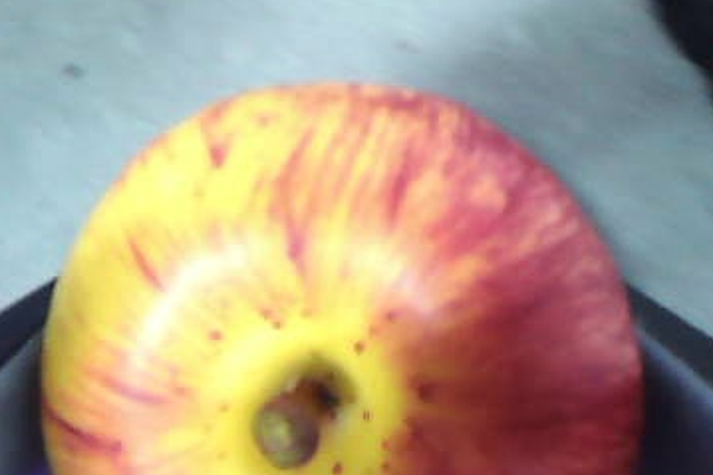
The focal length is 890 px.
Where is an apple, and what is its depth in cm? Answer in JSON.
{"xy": [344, 338], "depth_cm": 8.4}
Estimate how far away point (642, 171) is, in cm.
35.2
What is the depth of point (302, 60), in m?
0.331
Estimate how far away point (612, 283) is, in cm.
9.3
